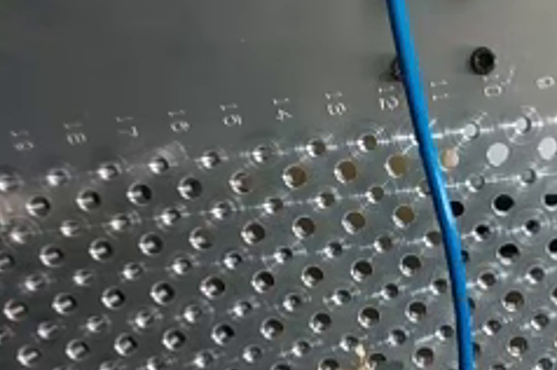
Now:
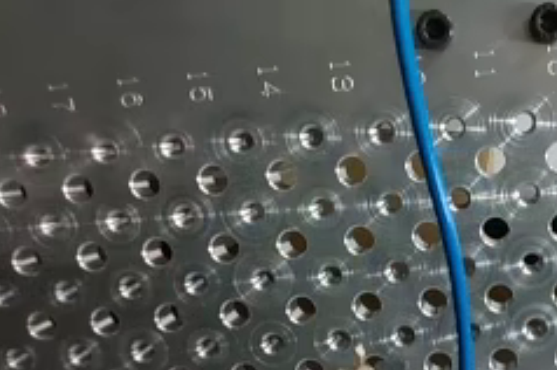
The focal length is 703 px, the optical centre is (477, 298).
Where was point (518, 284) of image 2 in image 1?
[472, 248]
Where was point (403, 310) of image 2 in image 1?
[389, 272]
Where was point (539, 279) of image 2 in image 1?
[487, 244]
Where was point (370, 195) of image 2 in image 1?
[360, 188]
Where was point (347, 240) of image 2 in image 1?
[344, 222]
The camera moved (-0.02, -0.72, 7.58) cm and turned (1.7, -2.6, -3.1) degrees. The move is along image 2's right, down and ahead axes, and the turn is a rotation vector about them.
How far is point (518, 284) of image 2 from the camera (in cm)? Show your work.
Match in image 1: (472, 248)
Lens distortion: small
Without the rotation = (472, 248) rotated by (-1.7, 2.6, 3.1) degrees = (506, 270)
Parallax in y = 270 - 284 = -14 px
Pixels from centre = 270 - 298 = -28 px
Depth = (focal length * move down - pixels from centre * move ahead) / parallax = (703 * (-0.72) - (-28) * 7.58) / (-14) = (-506.16 - (-212.24)) / (-14) = -293.92 / (-14) = 21.0 cm
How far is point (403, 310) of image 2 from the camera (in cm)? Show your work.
Match in image 1: (389, 272)
Lens distortion: small
Without the rotation = (389, 272) rotated by (-1.7, 2.6, 3.1) degrees = (422, 289)
Parallax in y = 289 - 310 = -21 px
Pixels from centre = 289 - 298 = -9 px
Depth = (focal length * move down - pixels from centre * move ahead) / parallax = (703 * (-0.72) - (-9) * 7.58) / (-21) = (-506.16 - (-68.22)) / (-21) = -437.94 / (-21) = 20.9 cm
